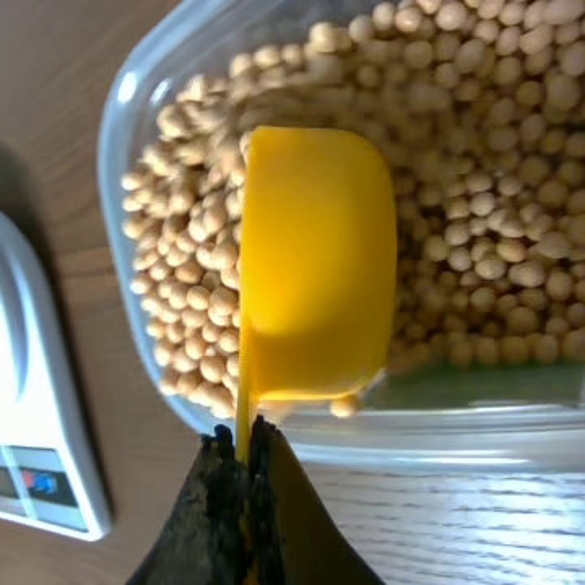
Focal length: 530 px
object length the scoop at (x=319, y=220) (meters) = 0.057
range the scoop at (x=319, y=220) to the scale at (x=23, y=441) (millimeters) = 295
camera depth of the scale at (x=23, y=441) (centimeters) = 33.3
